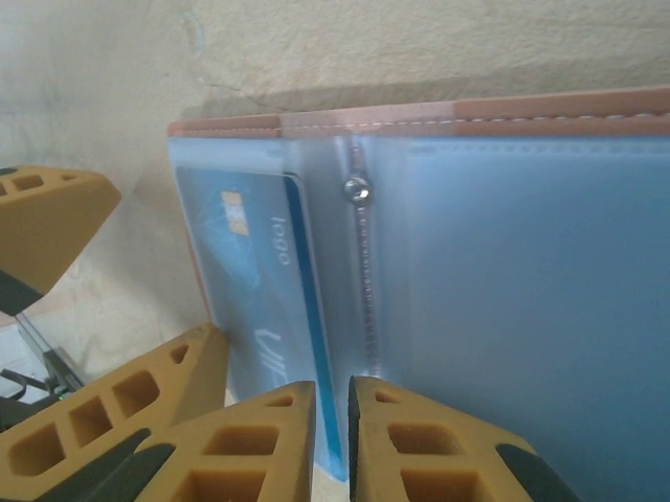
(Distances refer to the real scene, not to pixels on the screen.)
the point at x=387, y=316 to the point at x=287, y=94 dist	2.3 inches.
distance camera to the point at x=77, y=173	6.9 inches.
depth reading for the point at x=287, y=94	4.0 inches.
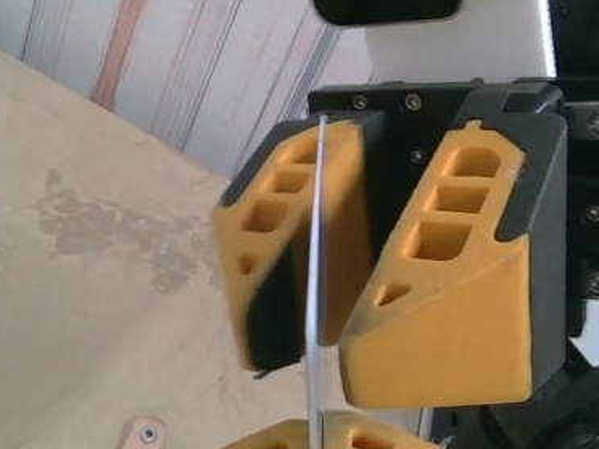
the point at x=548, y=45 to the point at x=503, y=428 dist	11.9 inches.
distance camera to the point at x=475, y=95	6.0 inches.
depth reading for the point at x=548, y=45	6.6 inches.
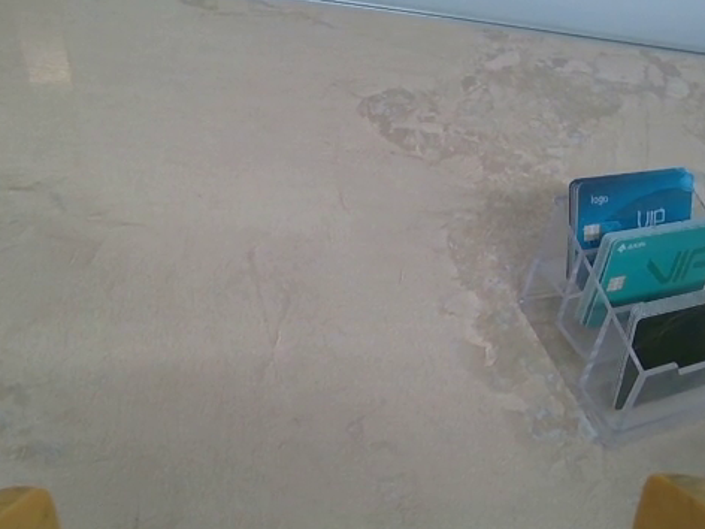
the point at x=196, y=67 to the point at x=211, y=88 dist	1.0 inches.
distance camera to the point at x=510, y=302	13.6 inches.
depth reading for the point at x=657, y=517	3.4 inches.
